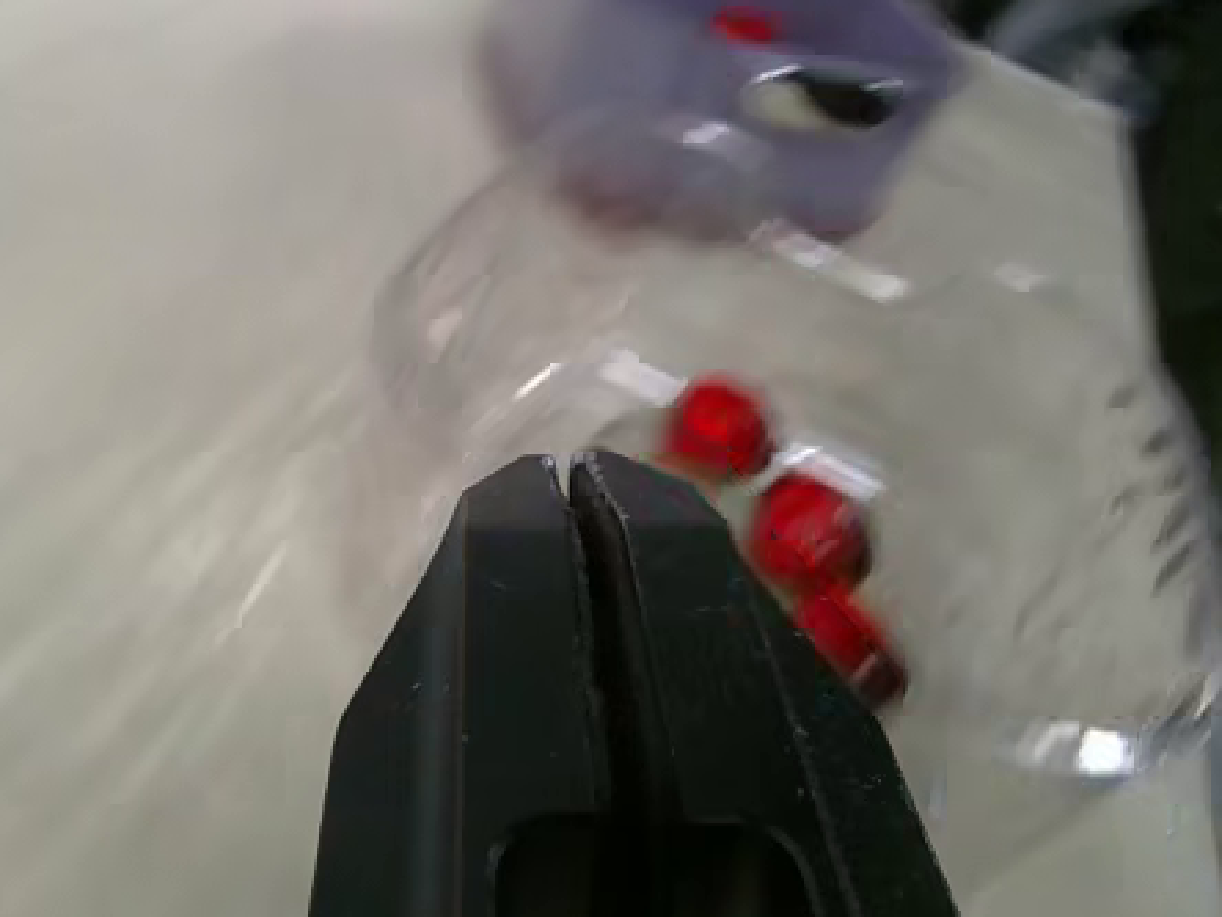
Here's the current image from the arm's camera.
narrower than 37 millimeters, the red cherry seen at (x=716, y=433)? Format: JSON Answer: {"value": true}
